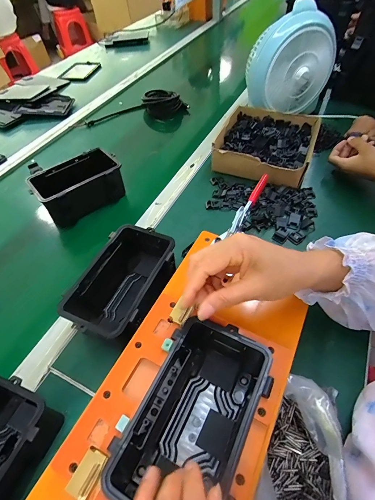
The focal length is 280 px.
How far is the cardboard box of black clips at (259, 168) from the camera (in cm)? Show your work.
Opposite edges: (215, 137), (312, 156)
True size ≈ 23.6 cm
Size in the image = sqrt((312 - 215)^2 + (156 - 137)^2) = 99 px
Distance from the camera = focal length * true size / size in the image = 280 * 23.6 / 99 = 66.7 cm
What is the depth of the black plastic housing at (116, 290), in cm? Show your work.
Opposite edges: (154, 231), (87, 332)
True size ≈ 18.9 cm
Size in the image = sqrt((154 - 87)^2 + (332 - 231)^2) = 121 px
Distance from the camera = focal length * true size / size in the image = 280 * 18.9 / 121 = 43.7 cm
